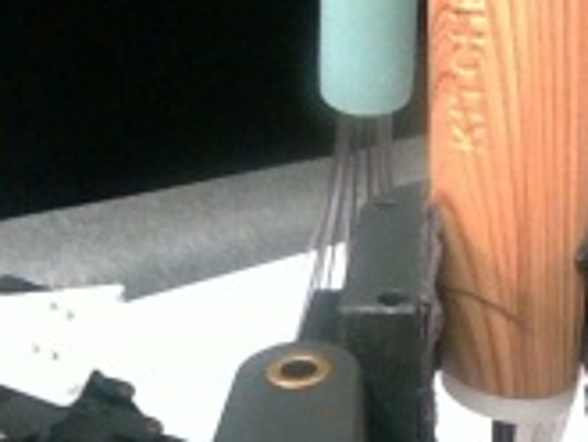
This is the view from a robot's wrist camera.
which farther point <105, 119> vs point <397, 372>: point <105, 119>
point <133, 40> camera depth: 125.9 cm
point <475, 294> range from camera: 9.6 cm
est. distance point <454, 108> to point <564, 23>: 1.6 cm
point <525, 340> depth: 9.4 cm
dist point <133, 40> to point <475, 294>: 122.7 cm
